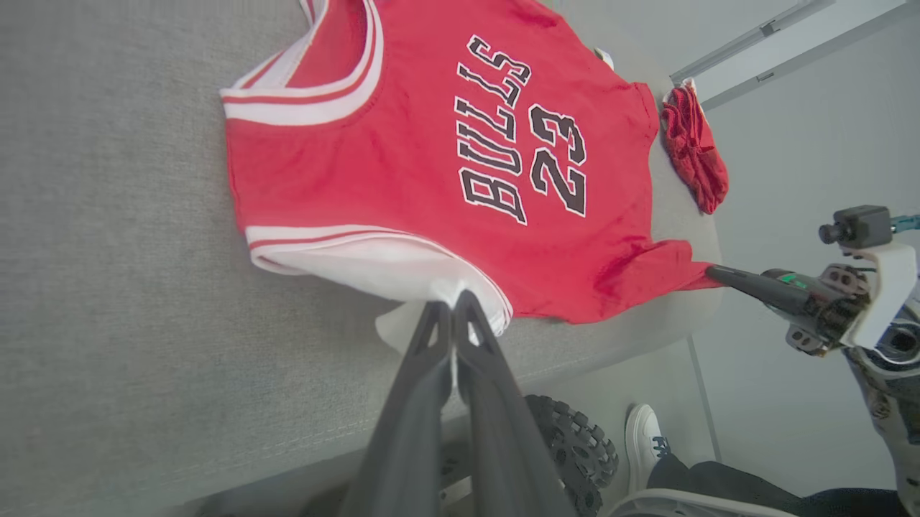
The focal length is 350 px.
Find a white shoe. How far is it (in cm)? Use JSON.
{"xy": [647, 444], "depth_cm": 92.3}
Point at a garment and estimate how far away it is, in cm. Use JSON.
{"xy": [439, 133], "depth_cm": 23.6}
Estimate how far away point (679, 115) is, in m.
0.496
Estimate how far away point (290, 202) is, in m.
0.170
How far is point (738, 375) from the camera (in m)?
1.093
